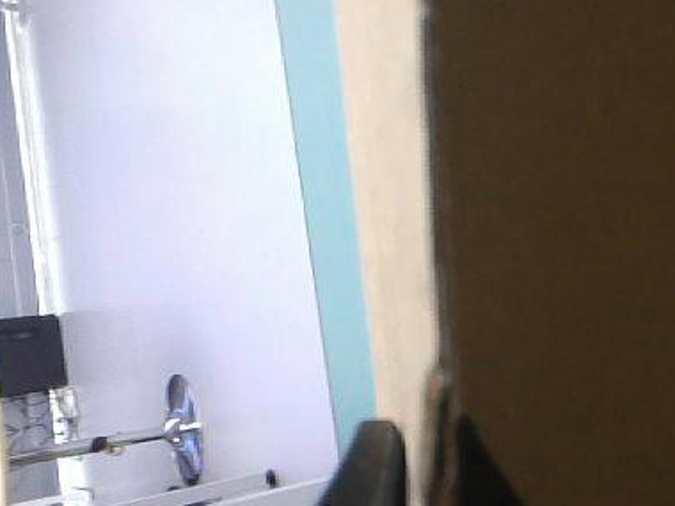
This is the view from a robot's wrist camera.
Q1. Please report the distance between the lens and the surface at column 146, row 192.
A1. Estimated at 3797mm.

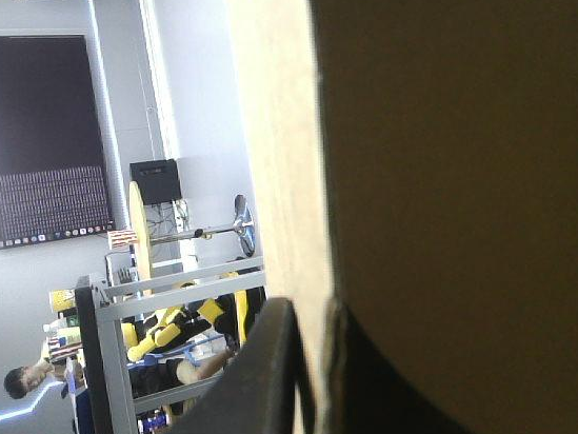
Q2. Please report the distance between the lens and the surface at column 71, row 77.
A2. Estimated at 4726mm.

